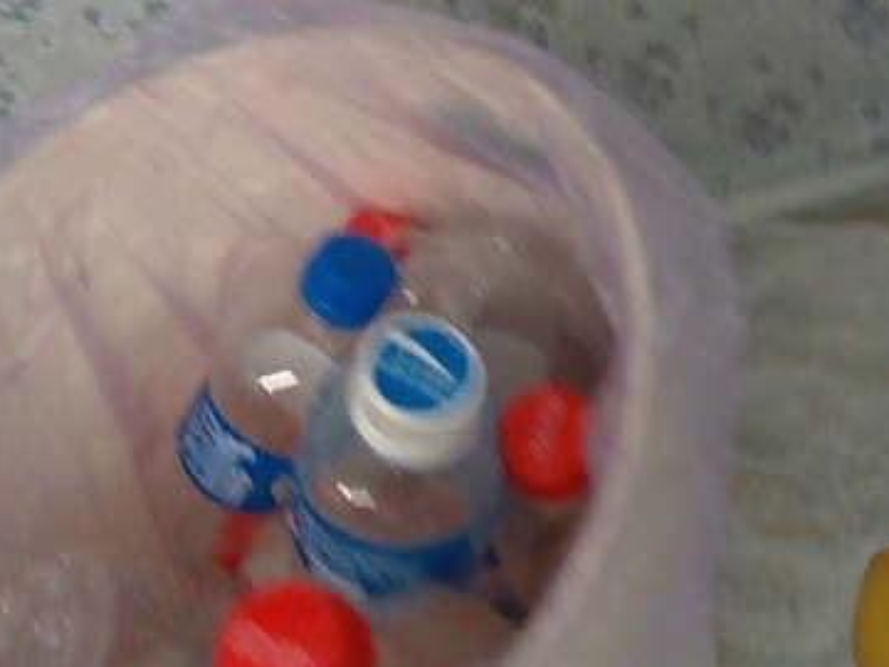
[request] Compared with the red cap near (297,650), does the blue-capped bottle near (240,423) need the focus ring turned more toward infinity?
[reply] Yes
[request] Would the lens need a shorter focus distance for the red cap near (297,650) than for the blue-capped bottle near (240,423)?
[reply] Yes
[request] To push the blue-capped bottle near (240,423) off the nearer of the photo's left and right edges, which side of it do I poke, left or right?
[reply] Right
[request] Pulling the red cap near (297,650) to centre it in the picture: is the leading edge its right or left side?
[reply] Right
[request] Should a hand pushing the blue-capped bottle near (240,423) toward the gripper rest on its left side, camera's view?
[reply] Yes
[request] From the point of view of a person staring straight into this camera, is the red cap near (297,650) toward their right or left?
[reply] Right
